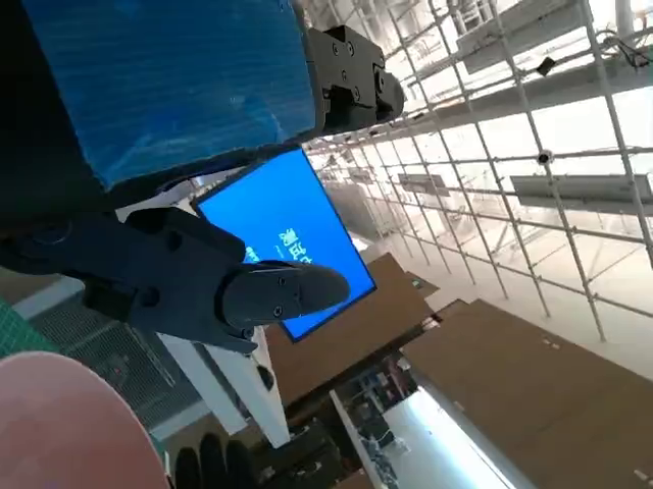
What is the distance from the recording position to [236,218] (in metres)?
1.135

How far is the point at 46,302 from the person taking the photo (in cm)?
121.2

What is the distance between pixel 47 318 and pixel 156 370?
365 mm

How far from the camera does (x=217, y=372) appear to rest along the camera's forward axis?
1.079 m

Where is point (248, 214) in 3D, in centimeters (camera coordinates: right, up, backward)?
(-21.9, 9.4, -114.8)

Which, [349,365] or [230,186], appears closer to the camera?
[230,186]

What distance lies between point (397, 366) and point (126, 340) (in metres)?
3.051

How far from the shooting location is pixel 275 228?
1190 millimetres

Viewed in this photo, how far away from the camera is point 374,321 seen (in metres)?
3.972

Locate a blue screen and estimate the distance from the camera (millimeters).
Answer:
(287,245), 1216 millimeters

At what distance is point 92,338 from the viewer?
1.260 m

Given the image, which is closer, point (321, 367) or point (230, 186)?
point (230, 186)

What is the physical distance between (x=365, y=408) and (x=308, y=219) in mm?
2958

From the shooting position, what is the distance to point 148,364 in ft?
4.288

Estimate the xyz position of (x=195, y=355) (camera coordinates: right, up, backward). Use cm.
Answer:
(-33.9, -28.2, -104.2)

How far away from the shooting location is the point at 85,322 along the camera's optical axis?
1251 mm

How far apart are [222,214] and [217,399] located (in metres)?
0.507
